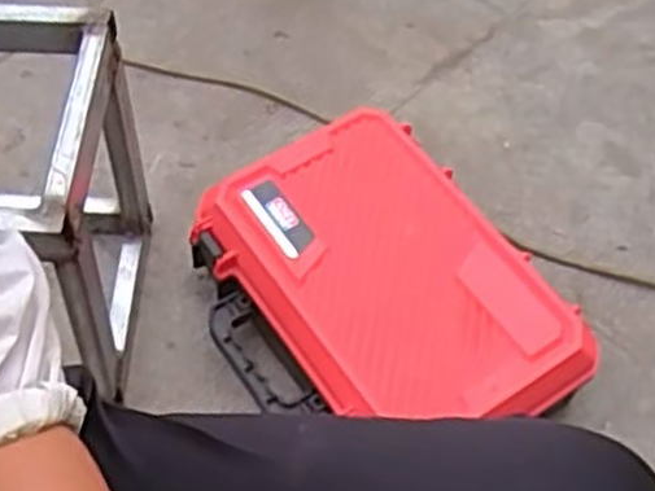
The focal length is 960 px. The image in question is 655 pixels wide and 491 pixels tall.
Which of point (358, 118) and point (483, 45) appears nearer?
point (358, 118)

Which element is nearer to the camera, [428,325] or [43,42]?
[43,42]

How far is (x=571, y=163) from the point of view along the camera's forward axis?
46.32 inches

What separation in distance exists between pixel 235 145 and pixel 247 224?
22.9cm

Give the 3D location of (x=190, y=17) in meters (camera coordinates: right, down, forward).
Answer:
(-0.189, -0.315, 1.298)

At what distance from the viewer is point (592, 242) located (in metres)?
1.112

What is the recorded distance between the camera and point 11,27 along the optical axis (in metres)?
0.830

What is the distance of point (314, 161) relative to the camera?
3.297 ft

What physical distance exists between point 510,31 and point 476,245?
0.475 m

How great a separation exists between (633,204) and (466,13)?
377mm

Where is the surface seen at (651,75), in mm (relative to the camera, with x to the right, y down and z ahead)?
(430, -227, 1278)

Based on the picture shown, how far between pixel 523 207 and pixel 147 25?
559 mm

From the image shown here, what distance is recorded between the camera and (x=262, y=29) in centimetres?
129.6

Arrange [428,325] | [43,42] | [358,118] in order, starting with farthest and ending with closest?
1. [358,118]
2. [428,325]
3. [43,42]

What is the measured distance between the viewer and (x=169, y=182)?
1141 mm

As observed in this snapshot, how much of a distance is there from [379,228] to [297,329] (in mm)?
136

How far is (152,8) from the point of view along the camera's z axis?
4.256 feet

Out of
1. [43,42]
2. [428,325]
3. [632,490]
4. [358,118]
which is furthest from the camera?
[358,118]

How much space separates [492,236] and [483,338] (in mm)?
114

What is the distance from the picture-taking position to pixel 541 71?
1.283m

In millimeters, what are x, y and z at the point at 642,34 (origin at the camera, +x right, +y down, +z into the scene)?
(435, -293, 1324)

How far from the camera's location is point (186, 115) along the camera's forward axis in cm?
120.1
